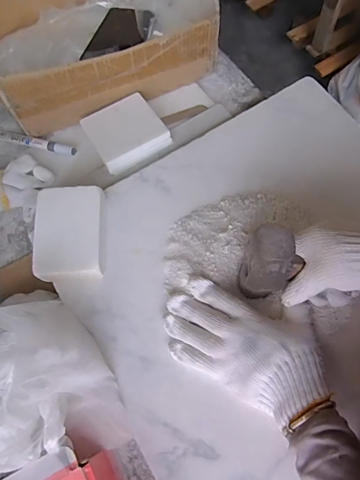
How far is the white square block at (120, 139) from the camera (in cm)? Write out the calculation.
Edge pixels: (95, 150), (158, 116)
Actual size: about 10.4 cm
Size in the image = sqrt((158 - 95)^2 + (150 - 116)^2) = 72 px
Focal length: about 370 px
Depth = focal length * actual size / size in the image = 370 * 10.4 / 72 = 53.4 cm
